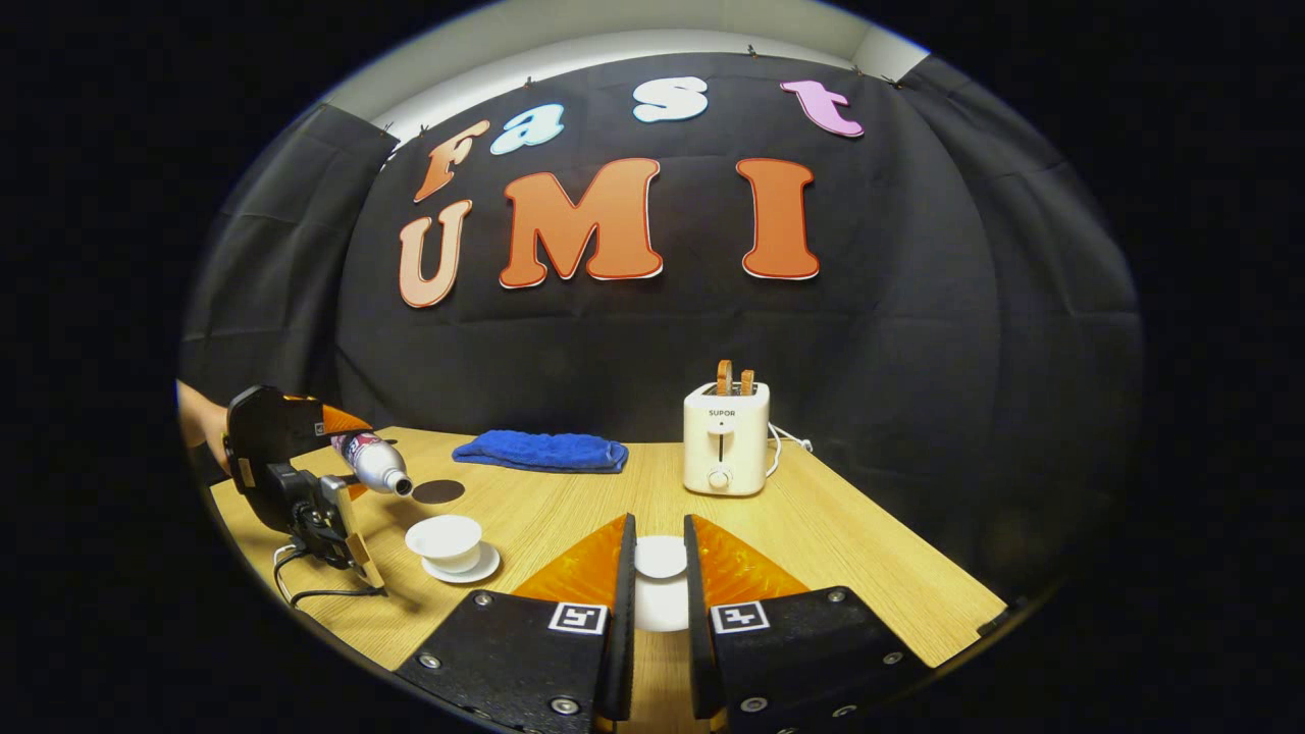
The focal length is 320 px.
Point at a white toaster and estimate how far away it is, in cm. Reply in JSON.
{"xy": [727, 419], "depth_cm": 42.9}
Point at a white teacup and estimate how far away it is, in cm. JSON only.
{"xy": [441, 538], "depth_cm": 23.4}
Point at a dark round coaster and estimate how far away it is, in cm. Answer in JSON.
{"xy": [441, 490], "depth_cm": 43.4}
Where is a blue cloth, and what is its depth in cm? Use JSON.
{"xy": [536, 452], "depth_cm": 59.9}
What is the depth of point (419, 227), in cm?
69.3
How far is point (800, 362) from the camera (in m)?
0.61
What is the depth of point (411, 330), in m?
0.72
